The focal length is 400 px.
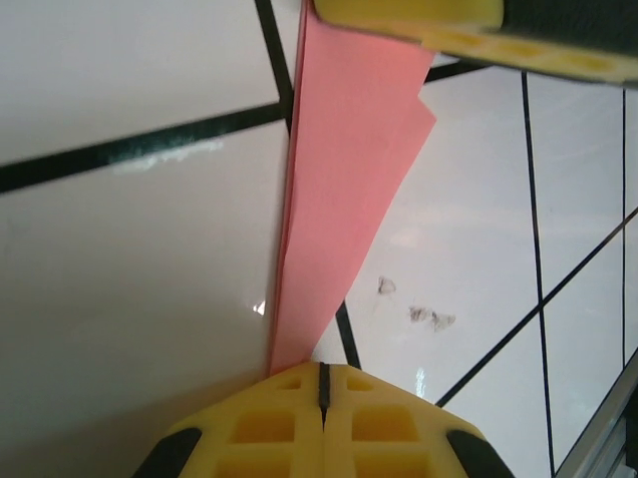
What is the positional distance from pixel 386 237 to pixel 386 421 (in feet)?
0.155

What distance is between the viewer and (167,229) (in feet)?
0.233

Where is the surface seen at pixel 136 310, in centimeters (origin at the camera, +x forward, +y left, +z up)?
(7.0, 3.2, -1.3)

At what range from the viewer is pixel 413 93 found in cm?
10.4

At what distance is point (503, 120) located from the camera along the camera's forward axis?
0.438 feet

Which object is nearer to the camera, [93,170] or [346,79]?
[93,170]

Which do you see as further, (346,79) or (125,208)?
(346,79)

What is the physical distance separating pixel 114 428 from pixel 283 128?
2.57 inches

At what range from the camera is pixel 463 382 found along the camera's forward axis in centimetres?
13.6

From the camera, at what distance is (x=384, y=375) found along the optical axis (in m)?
0.110

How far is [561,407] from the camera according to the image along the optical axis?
19.2cm

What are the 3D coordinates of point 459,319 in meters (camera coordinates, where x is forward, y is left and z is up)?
(0.130, -0.046, -0.026)

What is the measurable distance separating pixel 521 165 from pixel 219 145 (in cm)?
11.6

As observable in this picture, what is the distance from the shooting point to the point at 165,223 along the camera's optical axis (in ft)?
0.232

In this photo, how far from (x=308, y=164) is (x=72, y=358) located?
0.187 feet

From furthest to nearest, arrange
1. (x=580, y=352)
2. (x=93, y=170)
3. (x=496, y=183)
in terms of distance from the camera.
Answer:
(x=580, y=352) → (x=496, y=183) → (x=93, y=170)

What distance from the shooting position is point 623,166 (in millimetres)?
210

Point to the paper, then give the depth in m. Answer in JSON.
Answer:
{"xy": [345, 178], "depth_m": 0.094}
